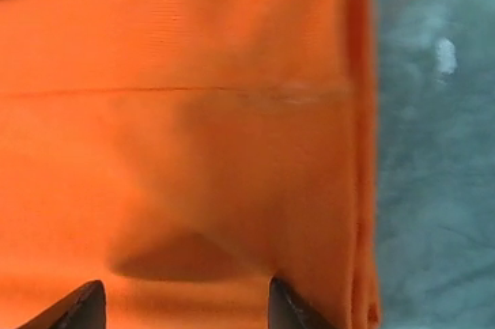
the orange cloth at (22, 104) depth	0.14 m
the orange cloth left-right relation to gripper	Left
